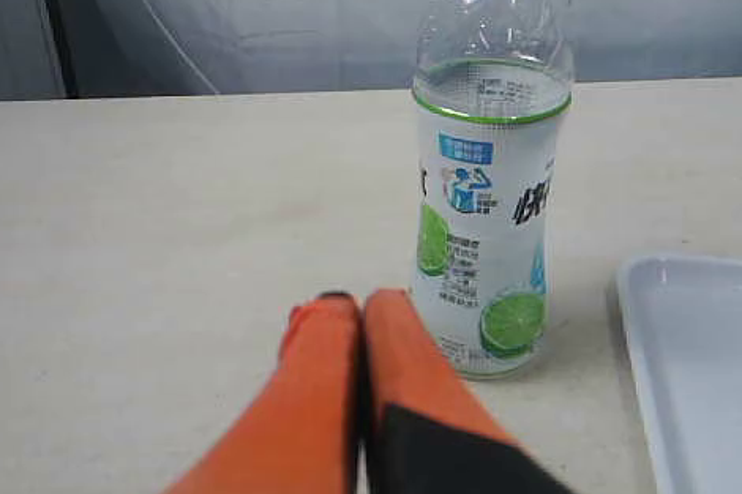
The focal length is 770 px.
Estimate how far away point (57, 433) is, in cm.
36.7
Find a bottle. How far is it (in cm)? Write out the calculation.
Location: (488, 141)
Opposite edges: (419, 130), (559, 130)
Span in pixels = 559 − 419 = 140 px
Physical span ≈ 6.0 cm
Depth = focal length × physical span ÷ span in pixels = 770 × 6.0 ÷ 140 = 33.0 cm
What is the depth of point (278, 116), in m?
0.68
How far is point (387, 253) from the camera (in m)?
0.49
